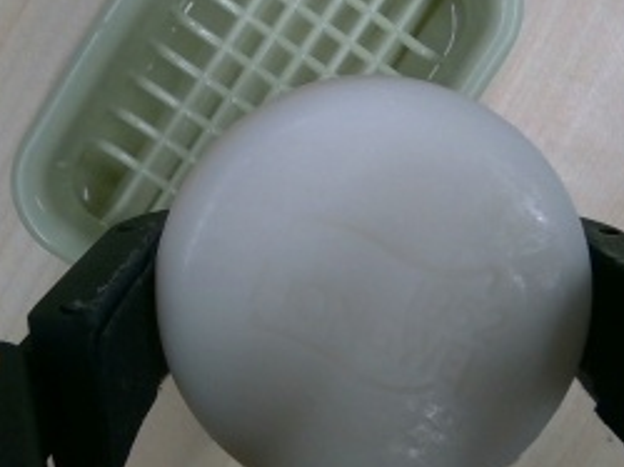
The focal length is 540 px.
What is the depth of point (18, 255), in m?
0.163
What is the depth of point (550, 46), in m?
0.161
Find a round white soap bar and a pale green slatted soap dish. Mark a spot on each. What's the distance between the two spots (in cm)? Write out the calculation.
Round white soap bar: pixel (375, 273), depth ≈ 7.3 cm
Pale green slatted soap dish: pixel (270, 1), depth ≈ 15.2 cm
Offset across the image ≈ 7.0 cm
Depth offset = 15.2 - 7.3 = 7.9 cm
Straight-line distance = √(offset across the image² + depth offset²) = √(7.0² + 7.9²) = 10.6 cm
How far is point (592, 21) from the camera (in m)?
0.161
